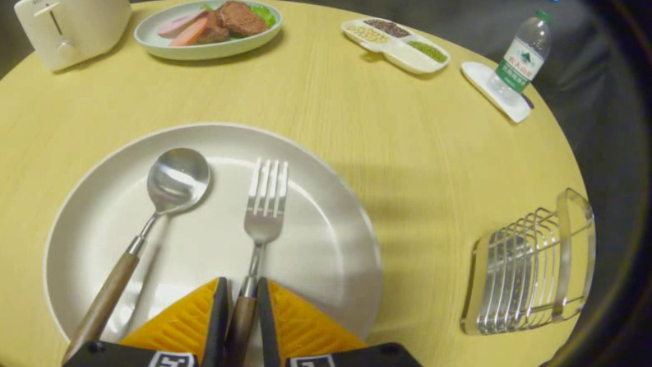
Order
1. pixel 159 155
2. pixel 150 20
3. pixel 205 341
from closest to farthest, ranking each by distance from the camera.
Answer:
pixel 205 341, pixel 159 155, pixel 150 20

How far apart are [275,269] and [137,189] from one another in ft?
0.410

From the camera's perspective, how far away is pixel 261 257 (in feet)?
0.547

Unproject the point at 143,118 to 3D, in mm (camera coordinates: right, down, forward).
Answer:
(-181, -78, 220)

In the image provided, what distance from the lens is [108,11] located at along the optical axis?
0.205 meters

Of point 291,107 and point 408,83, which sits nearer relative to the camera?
point 291,107

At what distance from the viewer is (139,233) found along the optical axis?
0.155 m

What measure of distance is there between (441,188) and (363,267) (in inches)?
5.31

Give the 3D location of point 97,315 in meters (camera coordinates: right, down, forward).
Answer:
(-0.115, 0.085, 0.088)

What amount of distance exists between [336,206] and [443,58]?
0.373 meters

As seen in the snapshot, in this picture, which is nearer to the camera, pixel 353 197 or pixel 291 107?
pixel 353 197

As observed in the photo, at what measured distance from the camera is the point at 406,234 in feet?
0.717

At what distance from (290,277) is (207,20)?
361 millimetres

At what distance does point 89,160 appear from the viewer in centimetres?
18.2

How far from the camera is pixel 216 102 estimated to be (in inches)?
9.80

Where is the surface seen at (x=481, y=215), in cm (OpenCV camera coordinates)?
(16.6, 3.6, 24.8)

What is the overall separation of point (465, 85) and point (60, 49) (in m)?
0.616

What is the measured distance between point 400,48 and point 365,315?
0.405m

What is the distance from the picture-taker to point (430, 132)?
0.288 metres

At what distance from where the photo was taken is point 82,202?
13.5 centimetres

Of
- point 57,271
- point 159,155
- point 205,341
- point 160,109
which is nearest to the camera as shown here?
point 205,341

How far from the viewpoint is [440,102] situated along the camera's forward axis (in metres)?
0.323

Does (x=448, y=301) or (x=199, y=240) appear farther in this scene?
(x=448, y=301)
